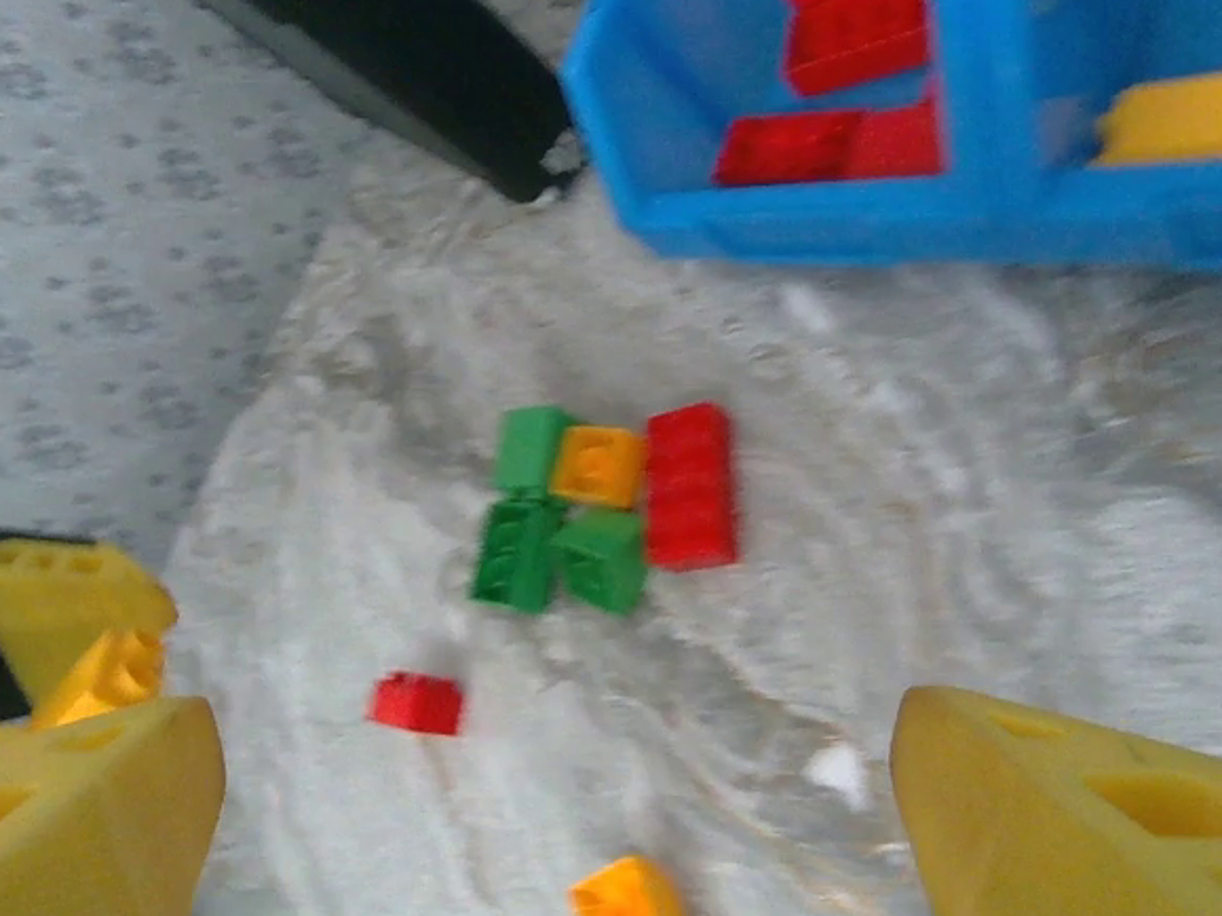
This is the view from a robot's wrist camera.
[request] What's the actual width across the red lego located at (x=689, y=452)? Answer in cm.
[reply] 3.5 cm
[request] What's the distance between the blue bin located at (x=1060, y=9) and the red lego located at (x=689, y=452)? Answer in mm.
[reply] 186 mm
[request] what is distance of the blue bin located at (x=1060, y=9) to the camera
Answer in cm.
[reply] 22.6 cm
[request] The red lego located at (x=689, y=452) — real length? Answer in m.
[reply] 0.066 m
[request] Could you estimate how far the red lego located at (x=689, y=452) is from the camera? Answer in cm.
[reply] 33.2 cm
